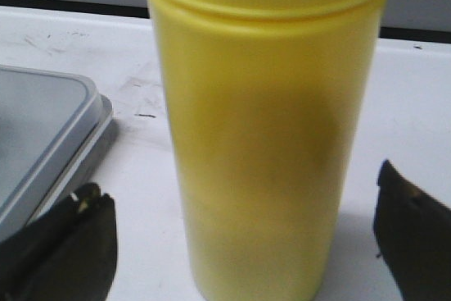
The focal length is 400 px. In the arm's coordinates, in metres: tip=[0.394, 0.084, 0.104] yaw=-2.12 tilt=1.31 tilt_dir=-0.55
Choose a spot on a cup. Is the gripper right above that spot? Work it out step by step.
Cup: pixel (266, 0)
Where the gripper would land: (244, 208)
Error right in the picture: about 0.005 m
Error up in the picture: about 0.003 m
Picture right, in the arm's axes = (cos(yaw), sin(yaw)) = (cos(-2.12), sin(-2.12)) = (-0.522, -0.853)
Picture up, in the arm's axes = (-sin(yaw), cos(yaw)) = (0.853, -0.522)
Move = error right * picture right + error up * picture up = 0.005 * (-0.522, -0.853) + 0.003 * (0.853, -0.522) = (0.000, -0.006) m
Goal = tip + move = (0.394, 0.084) + (0.000, -0.006) = (0.394, 0.078) m
Length of the move = sqrt(0.000^2 + (-0.006)^2) = 0.006 m
Lined up (within 0.02 m)? 0.006 < 0.02, so yes
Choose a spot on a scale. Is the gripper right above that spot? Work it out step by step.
Scale: pixel (44, 128)
Where the gripper would land: (244, 208)
Error right in the picture: about -0.104 m
Error up in the picture: about 0.088 m
Picture right, in the arm's axes = (cos(yaw), sin(yaw)) = (cos(-2.12), sin(-2.12)) = (-0.522, -0.853)
Picture up, in the arm's axes = (-sin(yaw), cos(yaw)) = (0.853, -0.522)
Move = error right * picture right + error up * picture up = -0.104 * (-0.522, -0.853) + 0.088 * (0.853, -0.522) = (0.129, 0.043) m
Goal = tip + move = (0.394, 0.084) + (0.129, 0.043) = (0.523, 0.127) m
Length of the move = sqrt(0.129^2 + 0.043^2) = 0.136 m
Lined up (within 0.02 m)? 0.136 >= 0.02, so no
